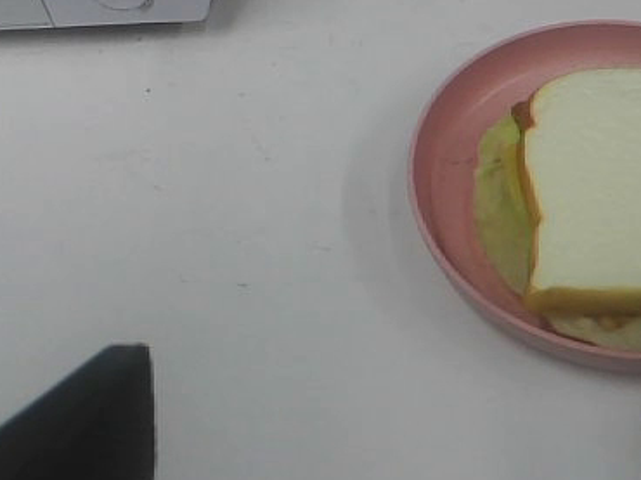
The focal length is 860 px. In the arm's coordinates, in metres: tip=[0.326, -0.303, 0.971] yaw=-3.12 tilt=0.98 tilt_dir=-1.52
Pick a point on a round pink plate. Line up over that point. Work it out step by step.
Round pink plate: at (447, 170)
Spot straight below the gripper: below the image
Error right in the image ≈ 0.021 m
Error up in the image ≈ 0.216 m
Image right, in the arm's axes = (cos(yaw), sin(yaw)) = (cos(-3.12), sin(-3.12)) = (-1.000, -0.022)
Image up, in the arm's axes = (-sin(yaw), cos(yaw)) = (0.022, -1.000)
Move = error right × image right + error up × image up = 0.021 × (-1.000, -0.022) + 0.216 × (0.022, -1.000) = (-0.016, -0.216) m
New position = tip + move = (0.326, -0.303) + (-0.016, -0.216) = (0.310, -0.519) m
Length of the move = √((-0.016)² + (-0.216)²) = 0.217 m
Lined up already (within 0.02 m)? 0.217 ≥ 0.02, so no
